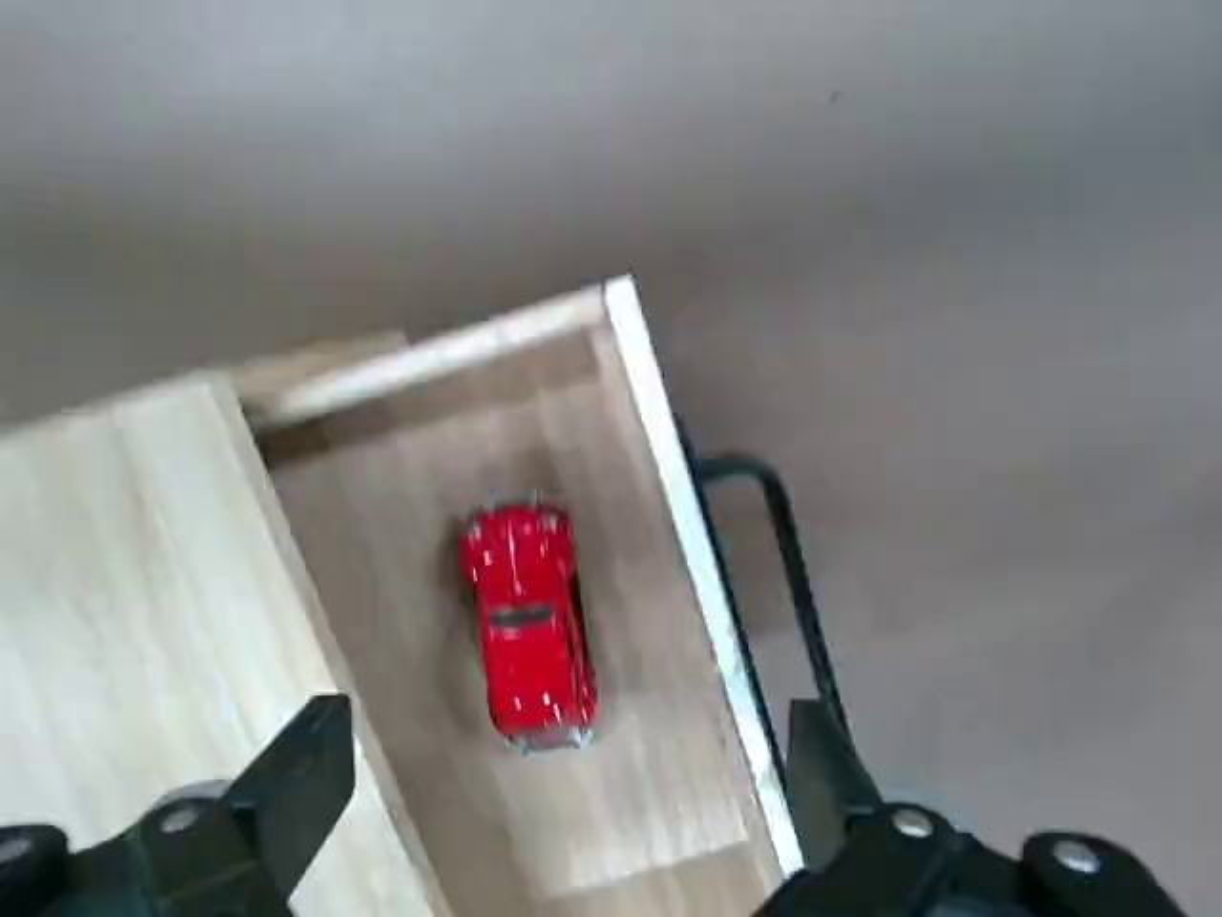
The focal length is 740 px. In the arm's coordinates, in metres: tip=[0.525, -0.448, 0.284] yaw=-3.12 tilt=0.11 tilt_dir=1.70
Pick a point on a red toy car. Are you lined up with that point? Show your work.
Red toy car: pixel (520, 564)
Going straight down, the gripper lands at: (596, 500)
Offset right in the image ~ -0.028 m
Offset up in the image ~ -0.017 m
Image right, in the arm's axes = (cos(yaw), sin(yaw)) = (cos(-3.12), sin(-3.12)) = (-1.000, -0.022)
Image up, in the arm's axes = (-sin(yaw), cos(yaw)) = (0.022, -1.000)
Move = offset right * image right + offset up * image up = -0.028 * (-1.000, -0.022) + (-0.017) * (0.022, -1.000) = (0.028, 0.018) m
Target = tip + move = (0.525, -0.448) + (0.028, 0.018) = (0.553, -0.430) m
Length of the move = sqrt(0.028**2 + 0.018**2) = 0.033 m
Lined up (within 0.02 m)? 0.033 >= 0.02, so no
